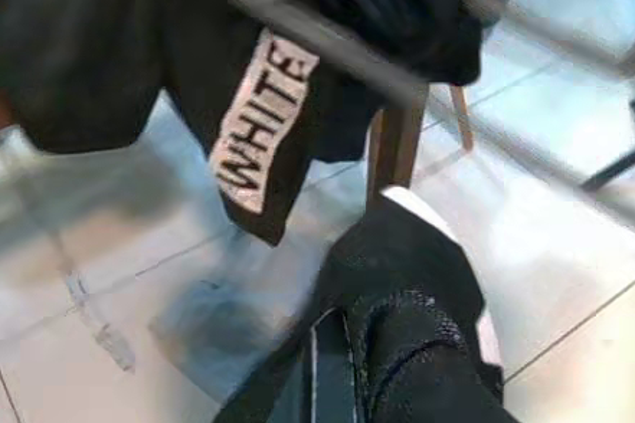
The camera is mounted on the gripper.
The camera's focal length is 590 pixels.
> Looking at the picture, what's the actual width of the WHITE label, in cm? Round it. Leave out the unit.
5
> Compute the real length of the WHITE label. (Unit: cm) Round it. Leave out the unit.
14
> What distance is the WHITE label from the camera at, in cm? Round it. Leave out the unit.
48
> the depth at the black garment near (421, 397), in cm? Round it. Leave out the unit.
8
